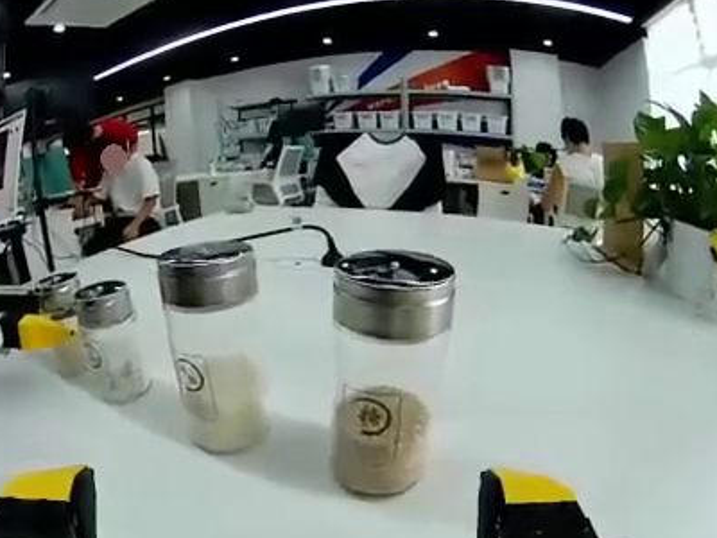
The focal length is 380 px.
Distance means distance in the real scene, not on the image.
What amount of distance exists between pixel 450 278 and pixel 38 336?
0.303 metres

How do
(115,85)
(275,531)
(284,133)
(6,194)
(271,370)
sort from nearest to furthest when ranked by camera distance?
1. (275,531)
2. (271,370)
3. (6,194)
4. (284,133)
5. (115,85)

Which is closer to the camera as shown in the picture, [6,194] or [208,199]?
[6,194]

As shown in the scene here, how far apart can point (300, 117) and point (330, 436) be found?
393.9 cm

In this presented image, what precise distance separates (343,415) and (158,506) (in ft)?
0.377

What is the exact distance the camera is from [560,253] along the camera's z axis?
71.7 cm

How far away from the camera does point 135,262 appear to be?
1.996 feet

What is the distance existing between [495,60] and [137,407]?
5.504m

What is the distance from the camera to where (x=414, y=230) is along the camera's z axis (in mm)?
857

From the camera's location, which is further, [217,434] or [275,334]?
[275,334]

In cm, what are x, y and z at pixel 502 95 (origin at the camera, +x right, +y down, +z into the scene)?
(193.2, -221.8, 427.4)

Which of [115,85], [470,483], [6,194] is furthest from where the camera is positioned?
[115,85]

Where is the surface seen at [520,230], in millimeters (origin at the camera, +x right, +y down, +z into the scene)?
(429, -106, 930)

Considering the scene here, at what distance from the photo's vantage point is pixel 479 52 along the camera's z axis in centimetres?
442.3

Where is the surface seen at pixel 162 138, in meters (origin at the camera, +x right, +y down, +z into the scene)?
(-3.114, -2.236, 5.375)

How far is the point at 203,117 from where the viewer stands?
5.412 meters

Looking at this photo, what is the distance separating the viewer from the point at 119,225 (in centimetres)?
206.6

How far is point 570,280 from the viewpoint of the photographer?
0.548 m

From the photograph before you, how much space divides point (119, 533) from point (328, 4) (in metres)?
4.300

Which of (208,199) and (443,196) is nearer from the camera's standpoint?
(443,196)

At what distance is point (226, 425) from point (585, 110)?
18.155 ft

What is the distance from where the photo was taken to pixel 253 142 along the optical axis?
5372 mm

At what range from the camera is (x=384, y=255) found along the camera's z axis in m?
0.178
